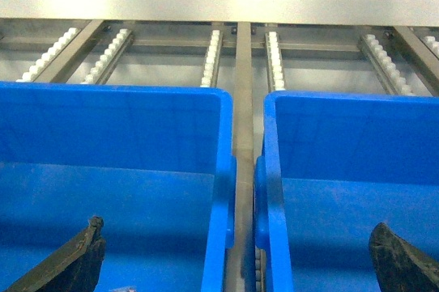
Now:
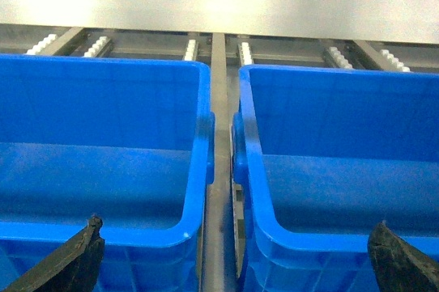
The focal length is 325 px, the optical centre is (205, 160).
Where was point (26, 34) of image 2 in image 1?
[47, 28]
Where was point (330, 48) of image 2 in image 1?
[367, 36]
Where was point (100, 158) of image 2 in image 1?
[120, 182]
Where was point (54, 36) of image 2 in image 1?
[75, 30]
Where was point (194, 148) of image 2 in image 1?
[212, 216]
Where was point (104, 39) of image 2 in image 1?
[125, 32]
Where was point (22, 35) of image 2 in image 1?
[43, 29]
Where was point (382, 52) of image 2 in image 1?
[427, 39]
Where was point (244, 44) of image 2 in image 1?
[271, 34]
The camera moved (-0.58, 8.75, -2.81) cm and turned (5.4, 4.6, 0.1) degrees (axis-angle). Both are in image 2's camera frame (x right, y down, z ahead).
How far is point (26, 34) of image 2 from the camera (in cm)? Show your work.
In image 1: (47, 28)
Lens distortion: small
Corrected for the turn = (47, 28) rotated by (-5.4, -4.6, -0.1) degrees = (19, 58)
Disparity in y = 58 - 34 = 24 px
Pixels from centre = 58 - 160 = -102 px
Depth = (focal length * move down - pixels from centre * move ahead) / disparity = (325 * 8.75 - (-102) * (-2.81)) / 24 = (2843.75 - 286.62) / 24 = 2557.13 / 24 = 106.5 cm
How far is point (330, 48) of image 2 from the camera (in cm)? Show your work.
In image 1: (367, 36)
Lens distortion: small
Corrected for the turn = (367, 36) rotated by (-5.4, -4.6, -0.1) degrees = (331, 73)
Disparity in y = 73 - 48 = 25 px
Pixels from centre = 73 - 160 = -87 px
Depth = (focal length * move down - pixels from centre * move ahead) / disparity = (325 * 8.75 - (-87) * (-2.81)) / 25 = (2843.75 - 244.47) / 25 = 2599.28 / 25 = 104.0 cm
